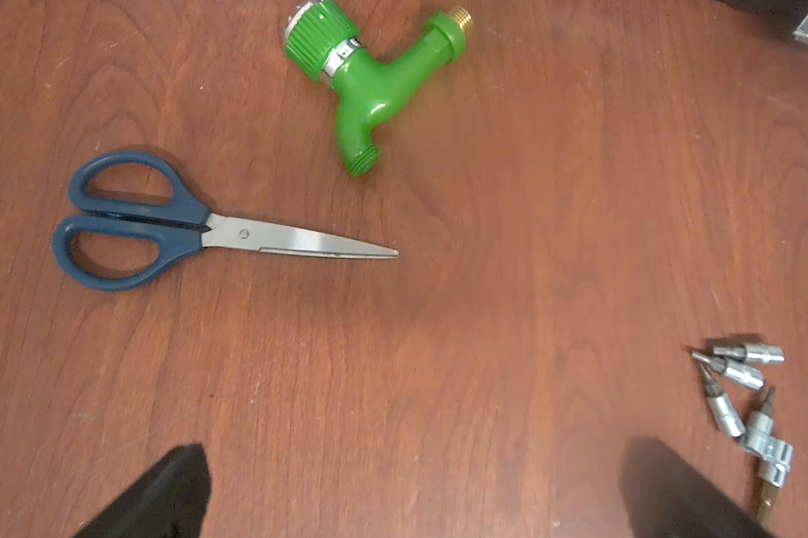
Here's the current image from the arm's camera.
1. To set a sponge in the same half of the image as the scissors, should the robot put it in the right or left half?
left
2. After a horizontal flip of the picture, which one should I tell a viewer is the rightmost, the green tap fitting or the scissors?
the scissors
3. If the image were displayed upside down on a monitor, which of the green tap fitting or the scissors would a viewer see further down the screen?
the green tap fitting
4. Looking from the bottom of the picture upward, is the green tap fitting seen later than the scissors?
yes
